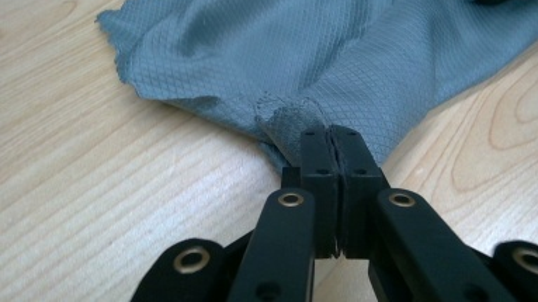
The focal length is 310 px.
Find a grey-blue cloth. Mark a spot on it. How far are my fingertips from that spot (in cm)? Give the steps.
Where the fingertips would meet: at (325, 151), depth ≈ 11.2 cm
Grey-blue cloth: at (284, 48), depth ≈ 16.5 cm
Forward = object depth - fingertip depth = 16.5 - 11.2 = 5.3 cm
Right of the fingertips ≈ -1.7 cm
Down from the fingertips ≈ -5.2 cm
Distance = sqrt(forward^2 + right^2 + down^2) = sqrt(5.3^2 + (-1.7)^2 + (-5.2)^2) = 7.6 cm
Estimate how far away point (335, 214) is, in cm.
7.8
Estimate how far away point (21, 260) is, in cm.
11.7
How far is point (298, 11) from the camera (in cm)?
17.7
